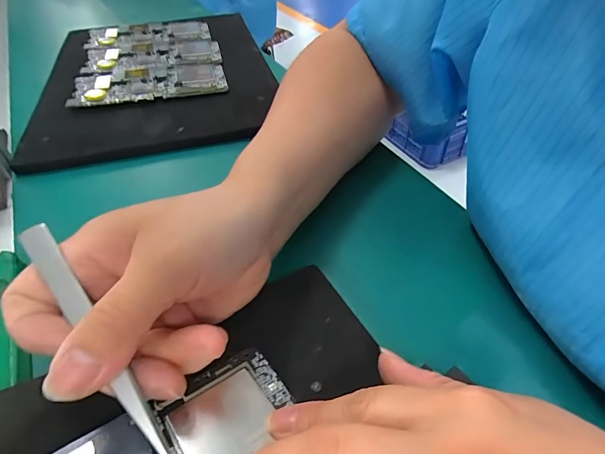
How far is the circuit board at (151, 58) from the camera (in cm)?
45.4
